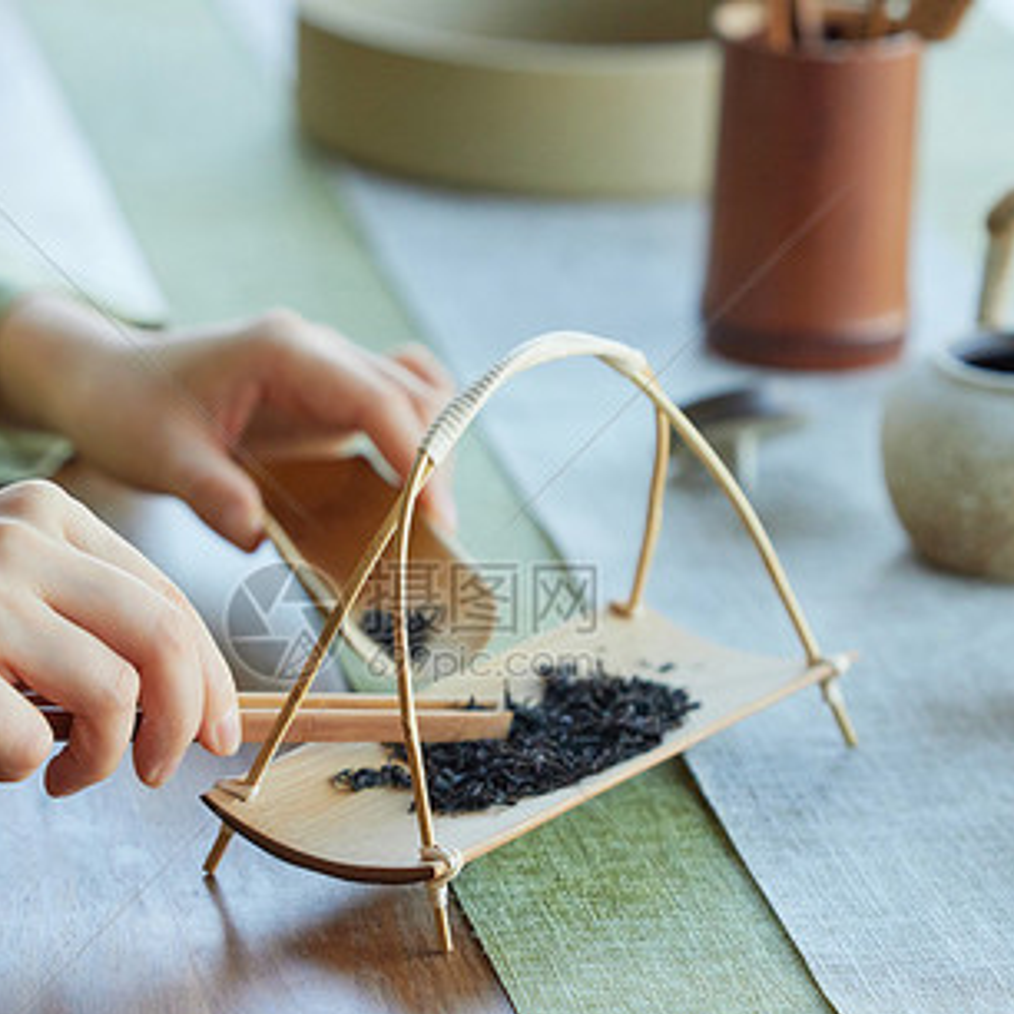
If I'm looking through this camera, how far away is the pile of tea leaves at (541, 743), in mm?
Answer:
1104
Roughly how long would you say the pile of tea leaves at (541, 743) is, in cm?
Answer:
12.3
